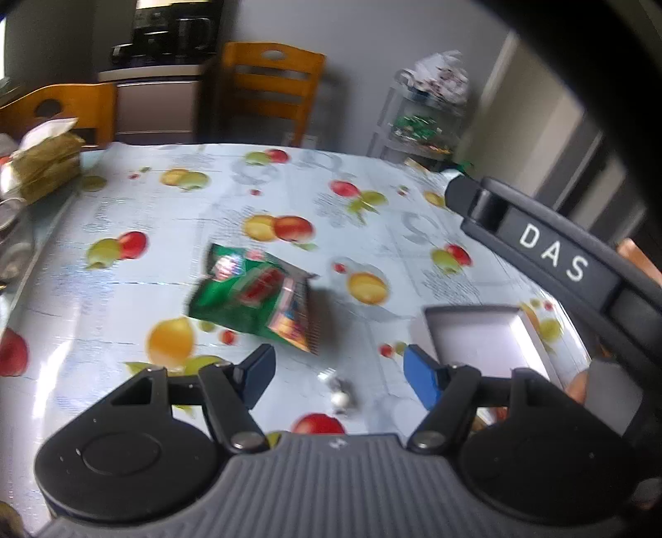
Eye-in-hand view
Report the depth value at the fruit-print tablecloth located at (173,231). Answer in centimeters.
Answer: 37.4
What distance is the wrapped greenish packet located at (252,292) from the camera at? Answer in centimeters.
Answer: 26.3
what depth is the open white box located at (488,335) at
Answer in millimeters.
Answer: 387
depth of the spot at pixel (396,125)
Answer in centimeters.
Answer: 134.0
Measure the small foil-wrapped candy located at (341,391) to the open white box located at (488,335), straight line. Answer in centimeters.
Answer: 23.4
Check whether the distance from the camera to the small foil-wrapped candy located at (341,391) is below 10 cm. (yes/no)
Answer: no
